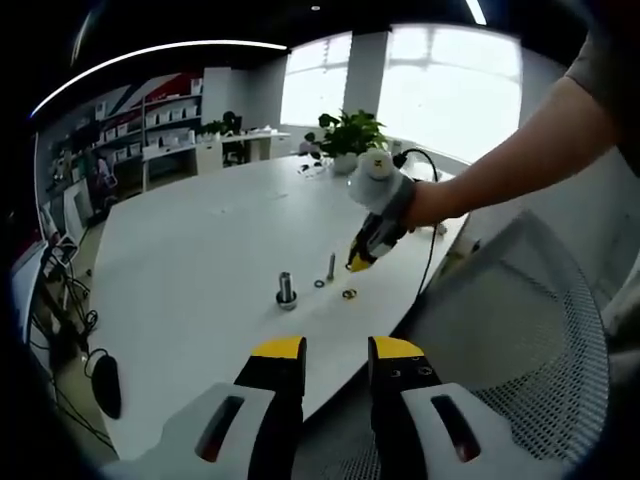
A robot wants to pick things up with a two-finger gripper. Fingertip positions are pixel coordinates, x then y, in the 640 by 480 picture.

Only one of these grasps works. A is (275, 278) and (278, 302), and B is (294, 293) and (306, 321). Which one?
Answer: A

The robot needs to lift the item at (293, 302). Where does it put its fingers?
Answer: [[274, 291], [297, 287]]

